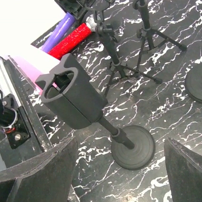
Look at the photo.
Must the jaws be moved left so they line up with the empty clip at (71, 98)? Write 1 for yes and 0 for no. 1
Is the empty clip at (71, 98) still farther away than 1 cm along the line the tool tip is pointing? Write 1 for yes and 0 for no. 1
